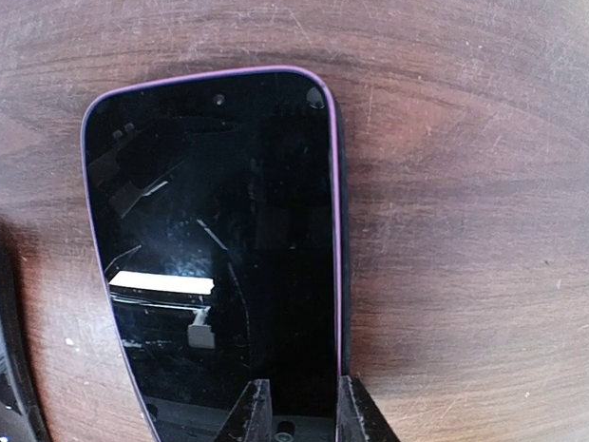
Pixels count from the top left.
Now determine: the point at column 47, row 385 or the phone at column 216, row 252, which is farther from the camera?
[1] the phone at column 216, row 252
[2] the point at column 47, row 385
2
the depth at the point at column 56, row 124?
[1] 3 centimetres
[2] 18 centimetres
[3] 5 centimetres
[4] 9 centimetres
4
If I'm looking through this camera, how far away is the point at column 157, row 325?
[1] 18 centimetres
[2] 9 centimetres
2
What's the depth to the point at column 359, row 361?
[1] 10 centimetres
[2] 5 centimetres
1
